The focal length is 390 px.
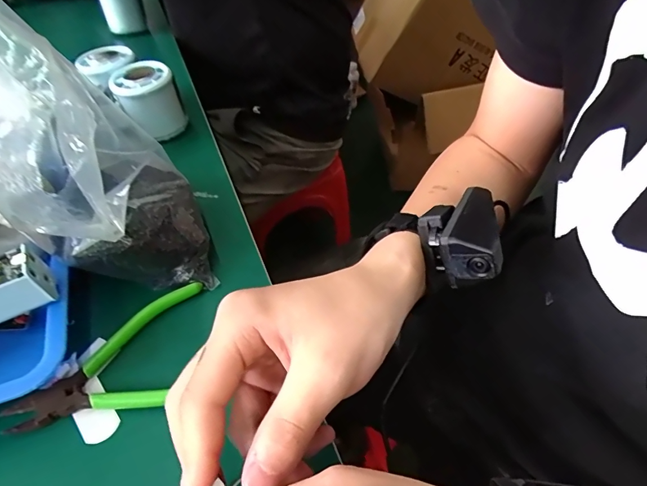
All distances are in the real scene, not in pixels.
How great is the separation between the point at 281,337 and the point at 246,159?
0.51m

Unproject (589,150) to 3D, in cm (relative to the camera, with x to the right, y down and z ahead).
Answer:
(14.8, -5.1, 21.7)

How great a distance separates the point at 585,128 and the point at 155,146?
1.003 feet

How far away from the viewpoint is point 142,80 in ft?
1.17

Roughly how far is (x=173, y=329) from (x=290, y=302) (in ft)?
0.42

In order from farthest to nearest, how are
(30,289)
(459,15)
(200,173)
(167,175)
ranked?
1. (459,15)
2. (200,173)
3. (167,175)
4. (30,289)

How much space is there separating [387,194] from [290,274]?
2.231 feet

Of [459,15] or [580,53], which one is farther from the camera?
[459,15]

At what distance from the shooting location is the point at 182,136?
417mm

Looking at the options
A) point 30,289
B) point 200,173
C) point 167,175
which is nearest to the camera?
point 30,289

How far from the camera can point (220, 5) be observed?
1.585 feet

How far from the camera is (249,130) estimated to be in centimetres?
63.2

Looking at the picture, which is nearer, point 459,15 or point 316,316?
point 316,316

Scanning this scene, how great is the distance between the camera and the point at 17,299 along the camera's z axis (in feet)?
0.73

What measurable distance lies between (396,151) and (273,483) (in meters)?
1.31

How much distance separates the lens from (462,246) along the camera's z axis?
0.20 metres

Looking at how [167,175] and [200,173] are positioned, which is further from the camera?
[200,173]

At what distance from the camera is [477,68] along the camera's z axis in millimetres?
1170

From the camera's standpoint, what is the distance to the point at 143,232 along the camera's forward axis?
0.25 meters

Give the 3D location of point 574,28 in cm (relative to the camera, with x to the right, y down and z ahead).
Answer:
(14.6, -12.5, 22.8)

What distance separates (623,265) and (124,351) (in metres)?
0.30

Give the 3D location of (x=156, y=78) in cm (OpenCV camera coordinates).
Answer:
(-15.6, -15.3, 36.4)

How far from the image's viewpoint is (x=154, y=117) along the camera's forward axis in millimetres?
383
